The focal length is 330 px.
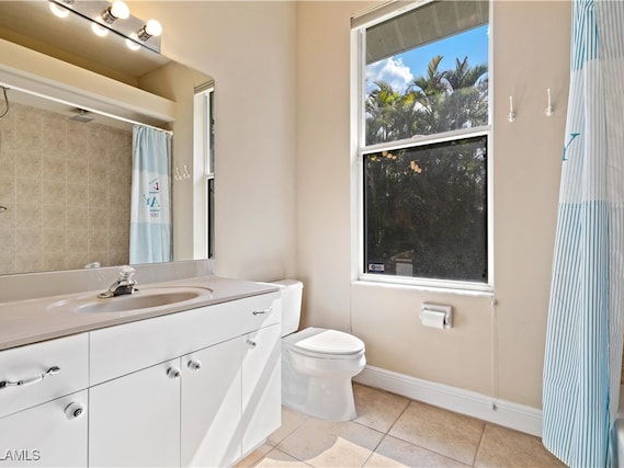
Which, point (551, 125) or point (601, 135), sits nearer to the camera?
point (601, 135)

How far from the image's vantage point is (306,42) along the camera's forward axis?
254 cm

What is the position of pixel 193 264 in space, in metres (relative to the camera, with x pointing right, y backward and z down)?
(-0.66, -1.82, 0.17)

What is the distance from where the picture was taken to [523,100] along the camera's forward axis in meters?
1.73

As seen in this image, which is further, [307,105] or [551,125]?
[307,105]

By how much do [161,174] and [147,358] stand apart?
3.24 feet

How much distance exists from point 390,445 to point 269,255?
1.33 m

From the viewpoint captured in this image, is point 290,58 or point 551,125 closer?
point 551,125

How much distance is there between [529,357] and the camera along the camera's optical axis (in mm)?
1722

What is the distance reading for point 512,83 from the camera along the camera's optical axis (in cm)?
176

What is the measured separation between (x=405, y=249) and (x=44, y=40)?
212 centimetres

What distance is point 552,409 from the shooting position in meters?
1.41

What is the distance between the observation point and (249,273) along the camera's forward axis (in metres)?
2.16

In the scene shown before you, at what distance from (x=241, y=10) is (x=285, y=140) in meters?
0.86

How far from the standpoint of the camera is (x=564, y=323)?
137cm

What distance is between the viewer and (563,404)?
1351 millimetres

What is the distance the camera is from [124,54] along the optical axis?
156 cm

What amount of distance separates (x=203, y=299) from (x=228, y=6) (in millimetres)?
1833

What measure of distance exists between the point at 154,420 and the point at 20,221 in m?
0.90

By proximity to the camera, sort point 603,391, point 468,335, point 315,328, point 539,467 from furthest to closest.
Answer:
point 315,328 > point 468,335 > point 539,467 > point 603,391

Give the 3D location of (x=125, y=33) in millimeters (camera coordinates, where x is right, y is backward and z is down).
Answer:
(-871, -1535, -938)

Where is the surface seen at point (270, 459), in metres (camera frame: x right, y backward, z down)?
(-0.20, -1.54, 1.06)

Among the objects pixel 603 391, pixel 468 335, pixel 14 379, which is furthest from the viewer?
pixel 468 335
